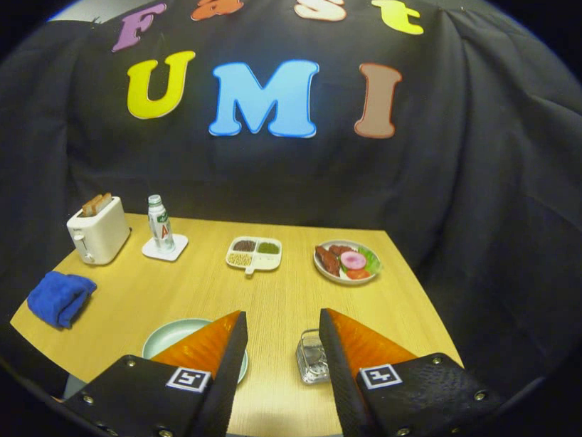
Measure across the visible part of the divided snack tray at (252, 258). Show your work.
Actual span ≈ 16.5 cm
Edge pixels: (226, 253), (280, 259)
Span in pixels = √((280 - 226)² + (259 - 253)²) = 54 px
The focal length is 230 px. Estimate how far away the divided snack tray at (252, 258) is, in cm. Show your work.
Depth = focal length · actual span / span in pixels = 230 · 16.5 / 54 = 70.3 cm
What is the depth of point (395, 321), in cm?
45.8
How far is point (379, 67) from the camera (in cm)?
55.2
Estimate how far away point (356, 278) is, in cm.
58.6
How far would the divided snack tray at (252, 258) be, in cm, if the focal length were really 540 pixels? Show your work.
Depth = focal length · actual span / span in pixels = 540 · 16.5 / 54 = 165.0 cm
